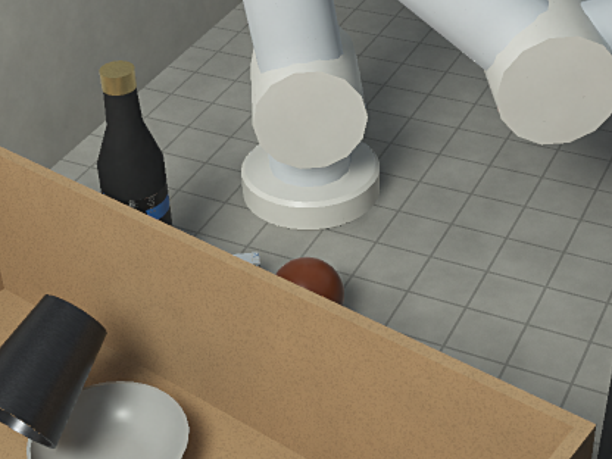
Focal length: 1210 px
In this image, the depth of the cup at (40, 371) is roughly 89.4cm.
Looking at the point at (246, 306) and the point at (199, 227), the one further back is the point at (199, 227).
The point at (34, 37) appears at a camera distance of 158.0cm.
In the real scene, the cup at (40, 371) and the bowl at (114, 445) are separated by 11.6cm, point to point.
The 3D distance between the point at (78, 177) and the point at (528, 177) comes to 47.9cm.
Along the camera's viewing axis, the bowl at (114, 445) is 97.8cm out.
